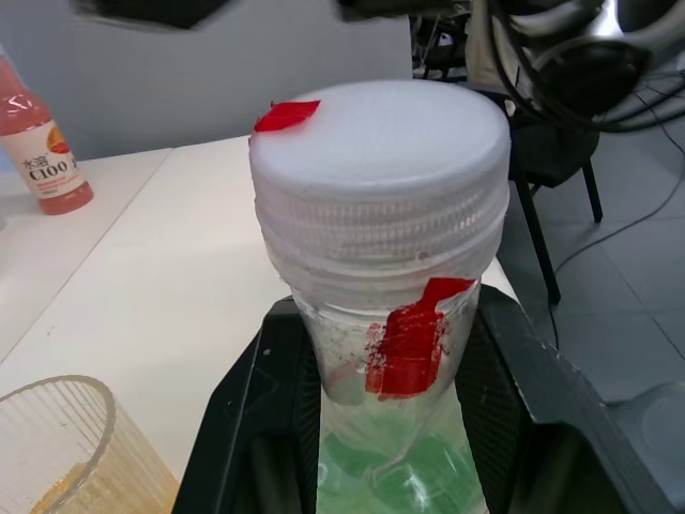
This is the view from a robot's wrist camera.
(1) distance from camera to the surface at column 26, row 152, in inches? Just the number.
Solution: 18.8
(2) distance camera the surface at column 143, row 467
Use inches. Just the number.
Solution: 6.3
(3) Looking at this photo, what's the depth of the surface at column 394, row 335, in inches? Just the number.
Solution: 2.5
(4) More than 10 in between the camera and the surface at column 179, row 154? Yes or no?
Solution: yes
